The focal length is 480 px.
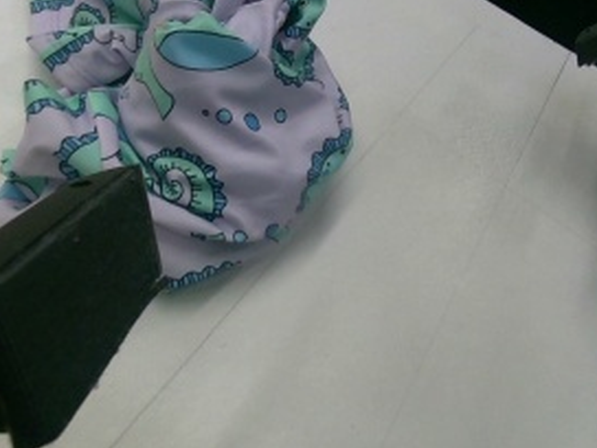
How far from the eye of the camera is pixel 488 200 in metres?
0.315

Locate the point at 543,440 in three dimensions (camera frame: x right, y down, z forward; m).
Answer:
(0.124, 0.110, 0.226)

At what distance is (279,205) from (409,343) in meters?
0.098

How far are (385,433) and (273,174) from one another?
0.127 meters

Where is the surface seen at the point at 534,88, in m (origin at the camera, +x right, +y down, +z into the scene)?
(0.214, -0.123, 0.410)

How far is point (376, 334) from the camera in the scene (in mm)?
239

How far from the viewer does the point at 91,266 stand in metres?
0.074

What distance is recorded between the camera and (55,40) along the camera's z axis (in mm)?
255

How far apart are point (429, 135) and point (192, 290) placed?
204 millimetres

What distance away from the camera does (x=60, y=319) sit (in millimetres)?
69

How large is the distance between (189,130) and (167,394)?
0.108 metres

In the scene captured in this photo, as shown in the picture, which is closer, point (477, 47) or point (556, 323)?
point (556, 323)

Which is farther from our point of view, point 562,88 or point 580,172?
point 562,88

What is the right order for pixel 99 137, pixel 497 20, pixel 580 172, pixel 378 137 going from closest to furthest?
pixel 99 137 → pixel 378 137 → pixel 580 172 → pixel 497 20

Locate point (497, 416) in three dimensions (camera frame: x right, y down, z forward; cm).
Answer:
(10.0, 9.7, 22.8)

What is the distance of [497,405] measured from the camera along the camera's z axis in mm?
232

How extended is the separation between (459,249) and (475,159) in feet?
0.286

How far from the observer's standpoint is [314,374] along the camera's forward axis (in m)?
0.221

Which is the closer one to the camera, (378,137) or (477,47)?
(378,137)

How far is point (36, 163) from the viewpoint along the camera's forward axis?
0.658 ft

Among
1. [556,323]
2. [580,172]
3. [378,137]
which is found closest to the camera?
[556,323]

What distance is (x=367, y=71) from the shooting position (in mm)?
362

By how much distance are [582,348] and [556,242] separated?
0.249 feet
